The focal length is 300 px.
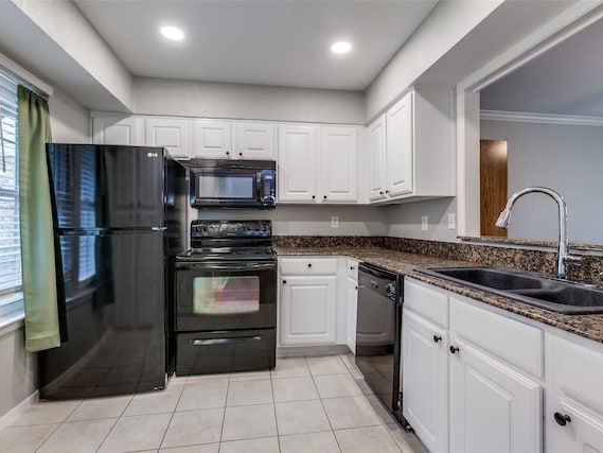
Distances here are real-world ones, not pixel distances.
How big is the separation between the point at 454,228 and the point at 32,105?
2.81 metres

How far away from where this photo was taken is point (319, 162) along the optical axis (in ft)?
9.54

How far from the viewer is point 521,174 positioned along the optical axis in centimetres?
355

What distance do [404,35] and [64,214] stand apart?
8.24 ft

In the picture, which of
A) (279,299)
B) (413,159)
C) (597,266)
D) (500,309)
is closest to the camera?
(500,309)

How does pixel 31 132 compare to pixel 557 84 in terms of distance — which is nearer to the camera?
pixel 31 132

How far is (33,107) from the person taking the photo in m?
1.84

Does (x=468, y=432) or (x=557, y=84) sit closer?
(x=468, y=432)

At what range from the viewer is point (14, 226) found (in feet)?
5.98

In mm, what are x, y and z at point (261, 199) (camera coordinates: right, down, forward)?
(-358, -235, 2709)

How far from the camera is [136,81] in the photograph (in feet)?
8.83

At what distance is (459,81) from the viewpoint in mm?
2047

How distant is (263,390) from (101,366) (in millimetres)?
1072

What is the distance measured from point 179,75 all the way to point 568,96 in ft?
12.0

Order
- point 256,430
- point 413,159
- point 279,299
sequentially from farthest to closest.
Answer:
point 279,299 > point 413,159 > point 256,430

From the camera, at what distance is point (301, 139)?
2.88 metres

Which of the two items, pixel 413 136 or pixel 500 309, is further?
pixel 413 136

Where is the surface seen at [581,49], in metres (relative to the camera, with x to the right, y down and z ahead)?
(1.96, -1.24, 2.13)

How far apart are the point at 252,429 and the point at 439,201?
6.48 ft

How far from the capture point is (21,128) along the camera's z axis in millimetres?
1767

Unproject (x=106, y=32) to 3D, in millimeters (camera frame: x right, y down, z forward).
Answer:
(-1315, -1308, 2063)

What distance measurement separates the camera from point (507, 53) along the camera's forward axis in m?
1.69

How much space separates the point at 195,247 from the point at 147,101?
1368mm
